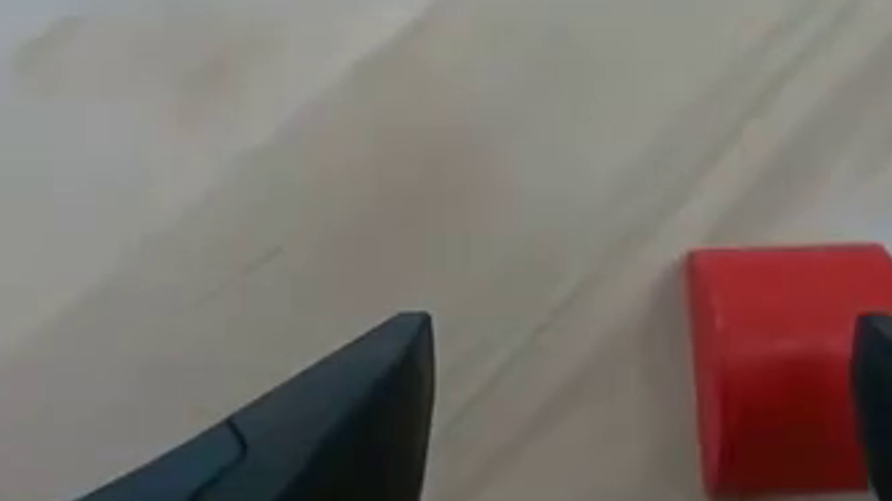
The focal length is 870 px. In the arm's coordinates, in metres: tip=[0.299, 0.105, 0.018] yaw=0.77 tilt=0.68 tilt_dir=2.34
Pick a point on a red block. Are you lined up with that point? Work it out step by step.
Red block: pixel (794, 363)
Spot straight below the gripper: (637, 390)
Gap right in the picture: about 0.020 m
Gap up in the picture: about 0.001 m
Picture right, in the arm's axes = (cos(yaw), sin(yaw)) = (cos(0.77), sin(0.77)) = (0.718, 0.696)
Picture up, in the arm's axes = (-sin(yaw), cos(yaw)) = (-0.696, 0.718)
Move = gap right * picture right + gap up * picture up = 0.020 * (0.718, 0.696) + 0.001 * (-0.696, 0.718) = (0.014, 0.015) m
Goal = tip + move = (0.299, 0.105) + (0.014, 0.015) = (0.313, 0.120) m
Length of the move = sqrt(0.014^2 + 0.015^2) = 0.021 m
Lined up (within 0.02 m)? 0.021 >= 0.02, so no
